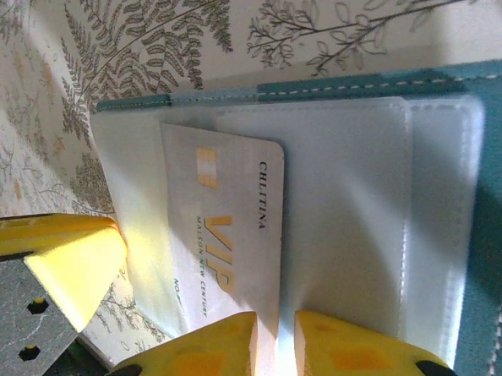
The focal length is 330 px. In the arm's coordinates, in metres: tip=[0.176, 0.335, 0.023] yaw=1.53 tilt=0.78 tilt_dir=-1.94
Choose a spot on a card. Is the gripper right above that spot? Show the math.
Card: pixel (226, 245)
Spot straight below the gripper: (283, 324)
Gap right in the picture ≈ -0.019 m
Gap up in the picture ≈ 0.020 m
Picture right, in the arm's axes = (cos(yaw), sin(yaw)) = (cos(1.53), sin(1.53)) = (0.041, 0.999)
Picture up, in the arm's axes = (-sin(yaw), cos(yaw)) = (-0.999, 0.041)
Move = gap right * picture right + gap up * picture up = -0.019 * (0.041, 0.999) + 0.020 * (-0.999, 0.041) = (-0.021, -0.018) m
Goal = tip + move = (0.176, 0.335) + (-0.021, -0.018) = (0.155, 0.317) m
Length of the move = sqrt((-0.021)^2 + (-0.018)^2) = 0.028 m
Lined up (within 0.02 m)? 0.028 >= 0.02, so no
